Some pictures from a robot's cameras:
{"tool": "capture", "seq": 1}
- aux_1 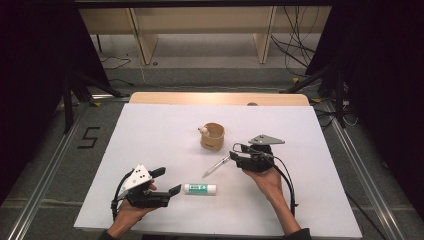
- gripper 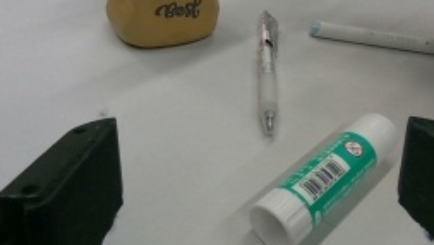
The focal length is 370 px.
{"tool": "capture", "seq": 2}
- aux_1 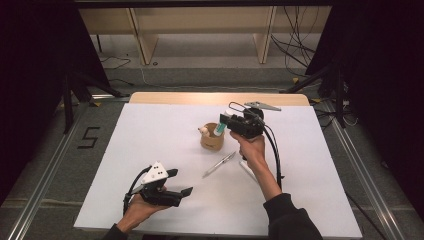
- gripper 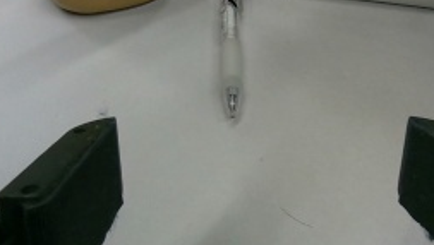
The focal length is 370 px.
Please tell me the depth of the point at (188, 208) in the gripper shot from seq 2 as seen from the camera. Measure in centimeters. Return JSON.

{"answer_cm": 15.9}

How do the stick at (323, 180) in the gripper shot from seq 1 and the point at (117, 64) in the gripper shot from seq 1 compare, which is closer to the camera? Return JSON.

{"answer": "stick at (323, 180) in the gripper shot from seq 1"}

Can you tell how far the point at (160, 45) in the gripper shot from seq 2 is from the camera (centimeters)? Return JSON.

{"answer_cm": 22.4}

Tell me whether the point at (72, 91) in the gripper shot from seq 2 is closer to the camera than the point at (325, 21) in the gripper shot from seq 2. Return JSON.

{"answer": true}

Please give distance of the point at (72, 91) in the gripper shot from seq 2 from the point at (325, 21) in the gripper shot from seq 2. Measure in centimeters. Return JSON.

{"answer_cm": 17.1}

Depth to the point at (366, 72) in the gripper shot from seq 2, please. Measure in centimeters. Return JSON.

{"answer_cm": 22.4}

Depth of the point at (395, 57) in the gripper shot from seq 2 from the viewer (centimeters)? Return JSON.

{"answer_cm": 23.7}

